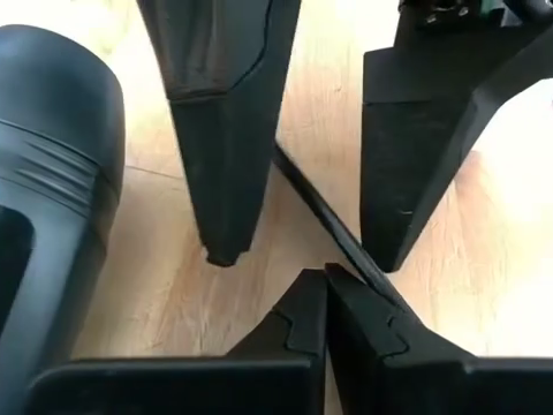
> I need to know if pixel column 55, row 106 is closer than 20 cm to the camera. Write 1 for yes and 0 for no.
1
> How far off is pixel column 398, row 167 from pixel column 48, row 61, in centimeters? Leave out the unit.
9.0
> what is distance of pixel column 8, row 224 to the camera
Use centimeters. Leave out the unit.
7.1
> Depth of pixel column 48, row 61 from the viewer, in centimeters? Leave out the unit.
8.8
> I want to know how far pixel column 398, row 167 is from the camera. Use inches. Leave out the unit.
4.0
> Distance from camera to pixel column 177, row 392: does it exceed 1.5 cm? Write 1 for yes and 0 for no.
1
